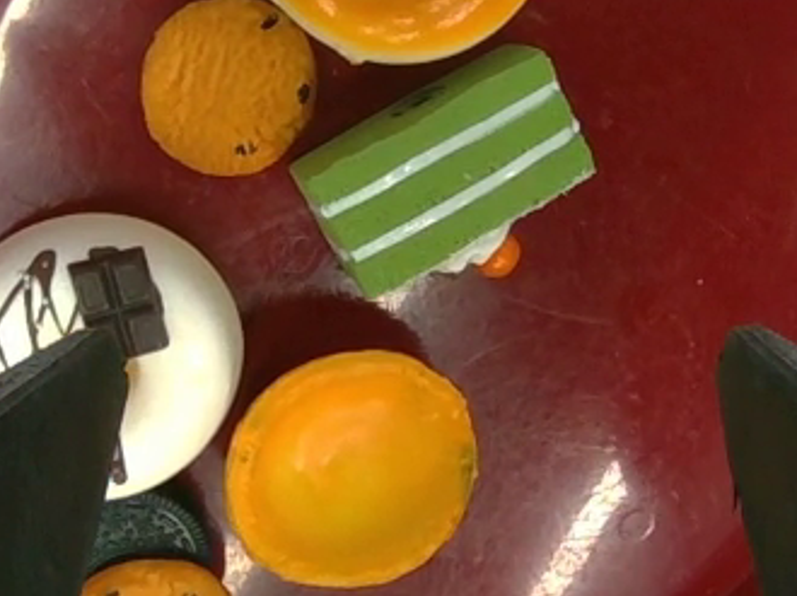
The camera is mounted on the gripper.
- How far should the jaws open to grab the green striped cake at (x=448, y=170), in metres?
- Best guess: 0.043 m.
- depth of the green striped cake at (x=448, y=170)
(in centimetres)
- It's 24.3 cm away.
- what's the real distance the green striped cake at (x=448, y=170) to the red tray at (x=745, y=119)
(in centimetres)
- approx 9.9 cm
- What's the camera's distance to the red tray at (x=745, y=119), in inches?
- It's 11.5 in away.
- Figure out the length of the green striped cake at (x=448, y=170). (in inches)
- I'd say 2.6 in.
